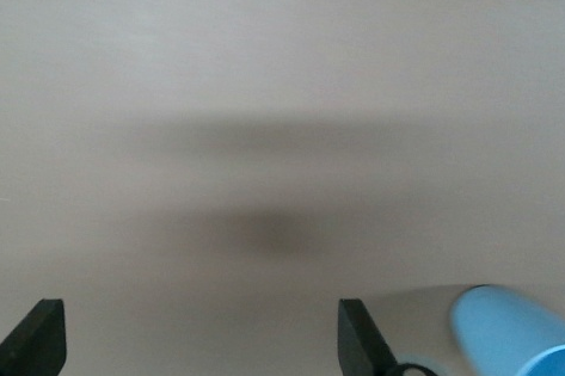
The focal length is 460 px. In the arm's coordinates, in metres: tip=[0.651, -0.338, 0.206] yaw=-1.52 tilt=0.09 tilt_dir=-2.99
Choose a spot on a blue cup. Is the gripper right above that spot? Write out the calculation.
Blue cup: pixel (513, 340)
Where the gripper would land: (216, 165)
Gap right in the image ≈ 0.194 m
Gap up in the image ≈ -0.102 m
Image right, in the arm's axes = (cos(yaw), sin(yaw)) = (cos(-1.52), sin(-1.52)) = (0.051, -0.999)
Image up, in the arm's axes = (-sin(yaw), cos(yaw)) = (0.999, 0.051)
Move = gap right * image right + gap up * image up = 0.194 * (0.051, -0.999) + (-0.102) * (0.999, 0.051) = (-0.092, -0.199) m
Goal = tip + move = (0.651, -0.338) + (-0.092, -0.199) = (0.559, -0.537) m
Distance to move = sqrt((-0.092)^2 + (-0.199)^2) = 0.219 m
Lined up (within 0.02 m)? 0.219 >= 0.02, so no
